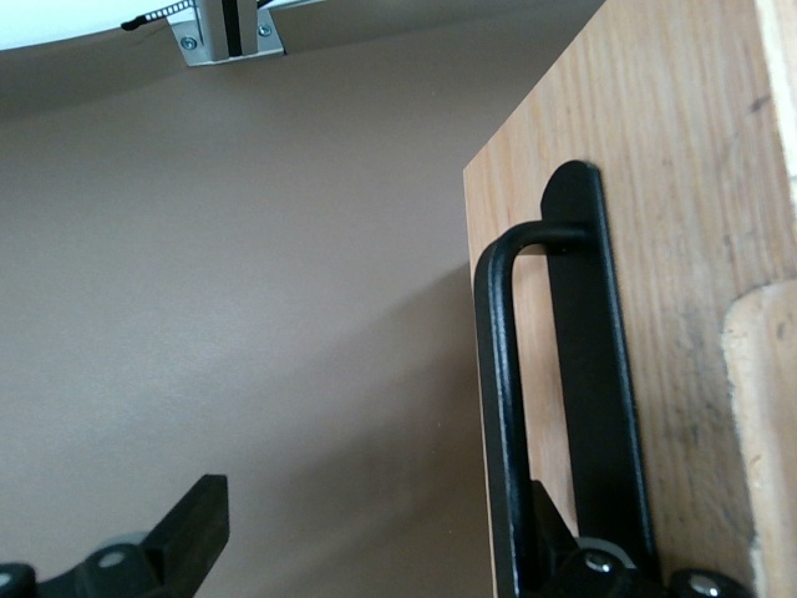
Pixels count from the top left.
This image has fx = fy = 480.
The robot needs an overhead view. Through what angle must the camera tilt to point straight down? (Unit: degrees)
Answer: 18°
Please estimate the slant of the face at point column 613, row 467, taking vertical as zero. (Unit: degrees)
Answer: 1°
